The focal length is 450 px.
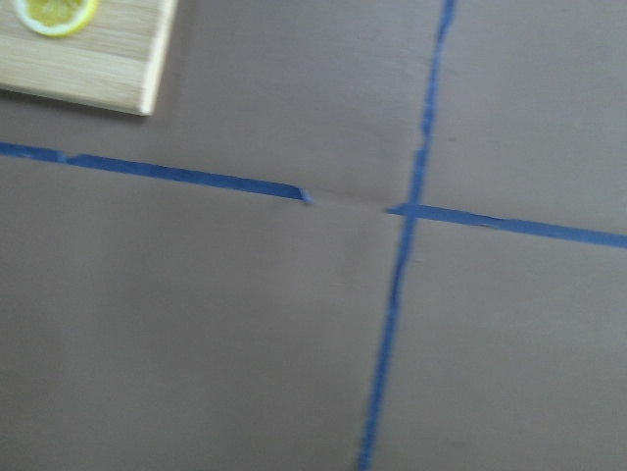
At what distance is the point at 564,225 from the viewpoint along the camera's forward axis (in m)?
0.35

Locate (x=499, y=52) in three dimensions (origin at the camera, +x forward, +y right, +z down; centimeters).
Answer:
(34.4, 14.0, -13.8)

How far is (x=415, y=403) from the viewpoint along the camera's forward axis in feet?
1.14

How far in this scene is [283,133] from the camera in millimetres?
344

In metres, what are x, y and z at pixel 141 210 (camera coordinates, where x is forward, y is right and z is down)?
(0.345, -0.132, -0.018)

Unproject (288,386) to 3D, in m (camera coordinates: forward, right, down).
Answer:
(0.346, -0.020, 0.116)

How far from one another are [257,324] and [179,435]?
4.08 inches

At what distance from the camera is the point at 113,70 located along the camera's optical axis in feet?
1.07

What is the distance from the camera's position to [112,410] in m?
0.35

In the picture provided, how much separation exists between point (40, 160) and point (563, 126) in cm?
40.0

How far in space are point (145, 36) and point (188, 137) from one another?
0.08 metres

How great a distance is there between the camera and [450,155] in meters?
0.34

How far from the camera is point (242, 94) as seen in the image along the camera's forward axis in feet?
1.13

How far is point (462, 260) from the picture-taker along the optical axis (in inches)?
13.65

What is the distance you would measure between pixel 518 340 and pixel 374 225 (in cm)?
14.2

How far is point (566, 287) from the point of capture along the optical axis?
1.139 feet

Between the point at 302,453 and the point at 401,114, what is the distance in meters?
0.27

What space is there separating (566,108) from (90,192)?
0.37 m
